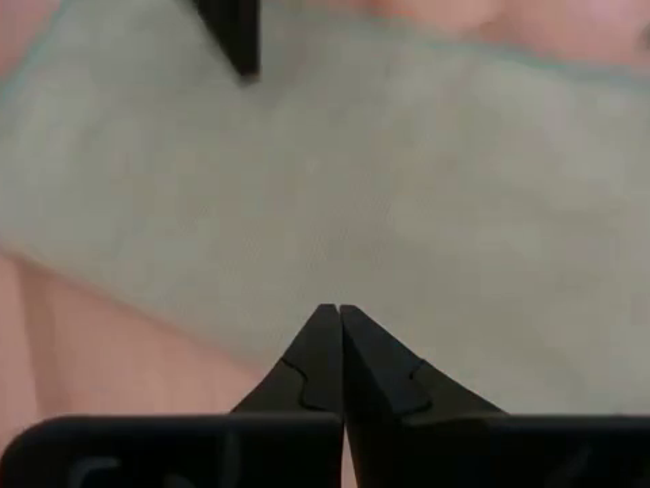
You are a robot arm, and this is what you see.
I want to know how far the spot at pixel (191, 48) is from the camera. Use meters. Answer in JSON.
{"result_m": 0.24}

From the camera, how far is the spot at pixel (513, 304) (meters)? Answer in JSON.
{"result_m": 0.18}

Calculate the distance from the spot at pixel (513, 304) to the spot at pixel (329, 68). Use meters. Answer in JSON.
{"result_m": 0.14}

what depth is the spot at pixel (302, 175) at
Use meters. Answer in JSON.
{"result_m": 0.21}

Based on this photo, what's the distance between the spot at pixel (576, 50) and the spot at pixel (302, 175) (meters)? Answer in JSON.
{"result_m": 0.15}

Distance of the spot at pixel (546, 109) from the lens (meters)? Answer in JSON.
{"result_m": 0.21}

